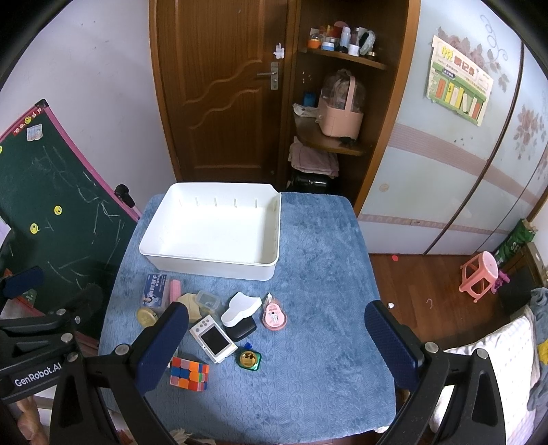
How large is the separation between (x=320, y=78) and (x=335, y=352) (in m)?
1.295

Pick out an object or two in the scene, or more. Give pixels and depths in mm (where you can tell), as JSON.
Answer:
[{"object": "white bin", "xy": [209, 264], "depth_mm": 391}, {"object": "colour cube", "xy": [189, 373], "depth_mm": 278}, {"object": "pink stool", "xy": [480, 276]}, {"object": "blue-covered table", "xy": [319, 308], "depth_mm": 415}, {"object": "pink correction tape", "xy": [274, 315], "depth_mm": 387}]

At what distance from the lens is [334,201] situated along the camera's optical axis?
0.614 metres

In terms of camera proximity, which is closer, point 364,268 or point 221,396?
point 221,396

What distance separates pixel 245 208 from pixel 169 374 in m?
0.453

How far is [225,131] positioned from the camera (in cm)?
124.0

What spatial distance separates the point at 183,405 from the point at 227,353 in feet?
0.483

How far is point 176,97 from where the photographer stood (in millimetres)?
1003

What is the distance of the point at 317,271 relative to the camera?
0.469m

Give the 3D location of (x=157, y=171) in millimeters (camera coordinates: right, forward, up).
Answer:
(-807, 1198, 474)

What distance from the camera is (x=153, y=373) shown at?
0.214 feet

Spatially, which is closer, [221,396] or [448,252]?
[221,396]

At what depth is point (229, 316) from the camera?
35.9 cm

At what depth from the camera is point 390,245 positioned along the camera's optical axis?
123.0 centimetres

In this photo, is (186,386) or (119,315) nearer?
(186,386)

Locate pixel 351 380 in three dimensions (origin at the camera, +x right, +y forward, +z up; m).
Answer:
(0.140, 0.321, -0.262)

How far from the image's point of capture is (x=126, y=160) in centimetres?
84.8

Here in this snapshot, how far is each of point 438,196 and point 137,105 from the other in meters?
1.731
